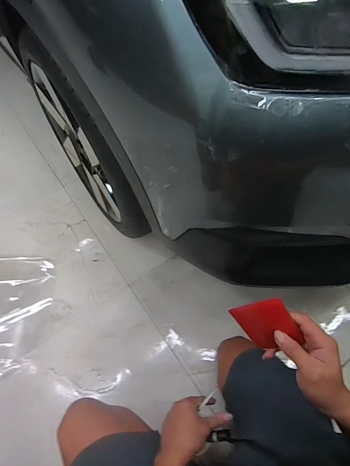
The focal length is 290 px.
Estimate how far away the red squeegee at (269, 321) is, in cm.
42.1
